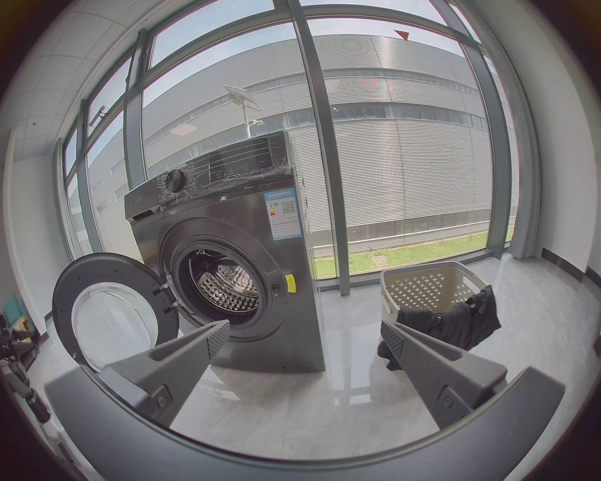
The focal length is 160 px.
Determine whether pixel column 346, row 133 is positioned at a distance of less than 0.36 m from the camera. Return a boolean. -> false
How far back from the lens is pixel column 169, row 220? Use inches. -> 14.9 in
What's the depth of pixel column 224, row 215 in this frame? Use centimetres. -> 36.4 cm
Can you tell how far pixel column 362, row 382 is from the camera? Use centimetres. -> 48.1 cm
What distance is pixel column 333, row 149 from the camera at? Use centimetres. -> 75.8 cm
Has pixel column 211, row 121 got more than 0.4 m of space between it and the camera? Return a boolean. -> true
